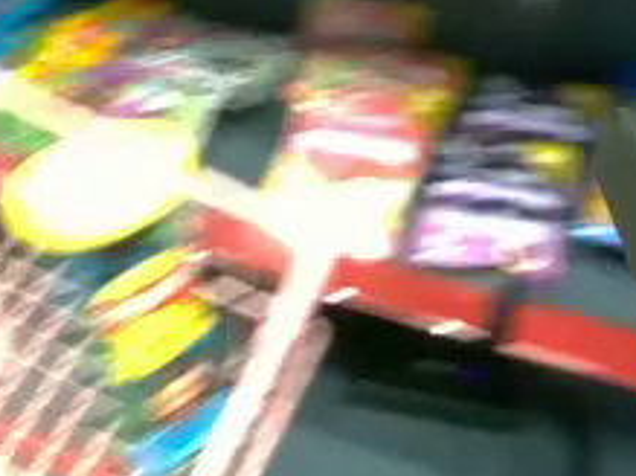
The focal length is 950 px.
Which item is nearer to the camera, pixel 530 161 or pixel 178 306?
pixel 178 306

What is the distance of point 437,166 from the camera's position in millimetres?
836

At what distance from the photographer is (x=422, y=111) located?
85.5 centimetres

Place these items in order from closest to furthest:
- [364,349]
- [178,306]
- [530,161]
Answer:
[178,306], [530,161], [364,349]

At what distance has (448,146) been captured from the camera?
2.821ft

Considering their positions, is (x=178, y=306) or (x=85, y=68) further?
(x=85, y=68)

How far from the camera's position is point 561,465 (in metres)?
1.136

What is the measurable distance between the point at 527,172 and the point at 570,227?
0.070 m

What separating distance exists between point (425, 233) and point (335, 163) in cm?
9.7

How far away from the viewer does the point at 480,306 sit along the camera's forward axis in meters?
0.771

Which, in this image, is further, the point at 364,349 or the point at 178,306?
the point at 364,349

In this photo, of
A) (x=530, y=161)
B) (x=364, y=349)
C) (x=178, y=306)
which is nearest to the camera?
(x=178, y=306)

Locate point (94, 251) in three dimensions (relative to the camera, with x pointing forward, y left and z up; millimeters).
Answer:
(400, 96, -6)

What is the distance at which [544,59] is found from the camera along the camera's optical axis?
96.1 centimetres

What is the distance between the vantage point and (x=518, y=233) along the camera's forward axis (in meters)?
0.785

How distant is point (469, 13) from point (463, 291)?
316 millimetres

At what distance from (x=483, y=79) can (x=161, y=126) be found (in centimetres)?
31.9

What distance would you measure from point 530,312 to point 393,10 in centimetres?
35.5

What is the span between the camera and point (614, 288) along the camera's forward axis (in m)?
0.770

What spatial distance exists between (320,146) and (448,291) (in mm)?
164

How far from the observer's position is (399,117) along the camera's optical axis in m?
0.838

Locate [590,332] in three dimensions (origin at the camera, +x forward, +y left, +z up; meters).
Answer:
(0.761, -0.204, -0.071)

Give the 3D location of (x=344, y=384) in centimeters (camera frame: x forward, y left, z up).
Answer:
(113.7, -2.9, -17.2)
